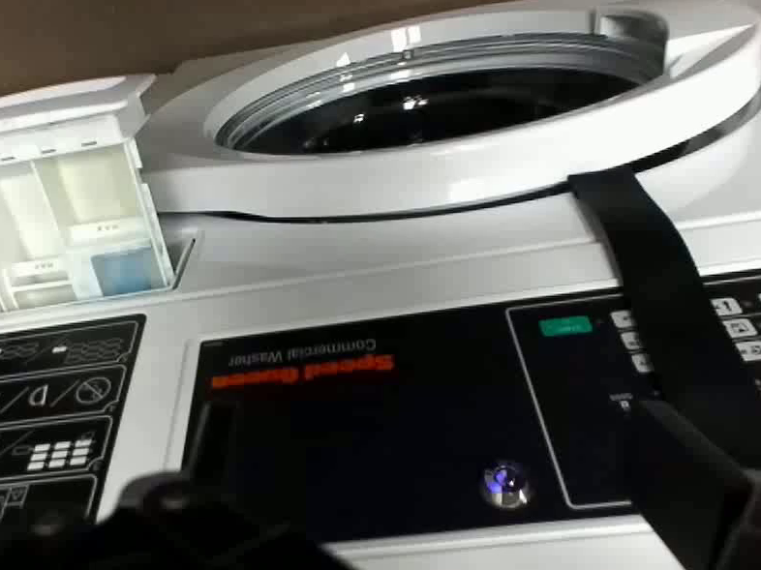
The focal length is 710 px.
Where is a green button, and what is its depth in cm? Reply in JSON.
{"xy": [565, 326], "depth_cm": 34.7}
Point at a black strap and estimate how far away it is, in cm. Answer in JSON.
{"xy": [650, 239], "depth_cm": 37.7}
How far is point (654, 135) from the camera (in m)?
0.461
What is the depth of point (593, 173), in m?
0.453
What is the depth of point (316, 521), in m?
0.285
